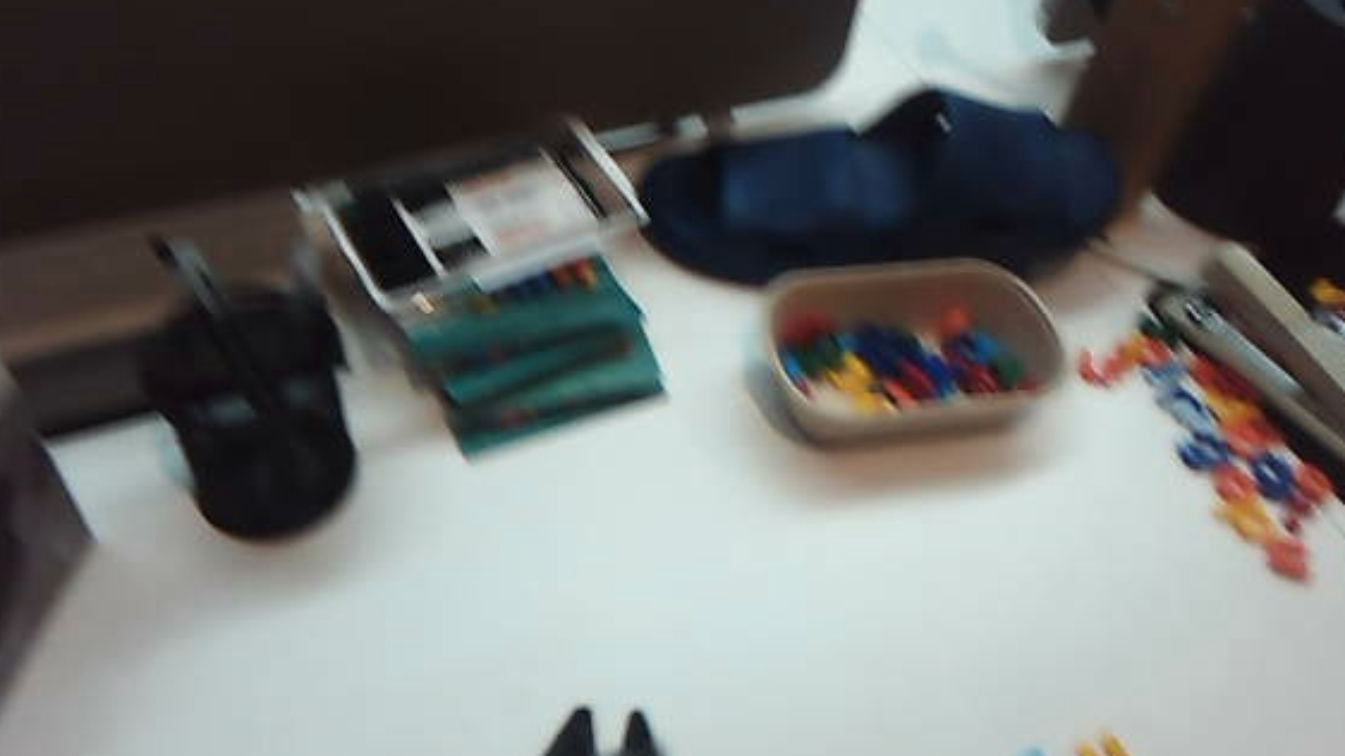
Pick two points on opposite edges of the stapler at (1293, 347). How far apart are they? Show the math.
Real size ~ 5.4 cm
Endpoints: (1257, 389), (1314, 324)
Size in the image = sqrt((1314 - 1257)**2 + (389 - 324)**2) = 86 px
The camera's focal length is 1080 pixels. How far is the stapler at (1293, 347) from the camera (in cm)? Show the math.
Depth = focal length * real size / size in the image = 1080 * 5.4 / 86 = 67.8 cm
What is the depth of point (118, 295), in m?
0.668
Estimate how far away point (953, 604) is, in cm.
59.9
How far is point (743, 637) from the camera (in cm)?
57.1
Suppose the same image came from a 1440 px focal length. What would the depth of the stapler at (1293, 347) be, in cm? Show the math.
Depth = focal length * real size / size in the image = 1440 * 5.4 / 86 = 90.4 cm
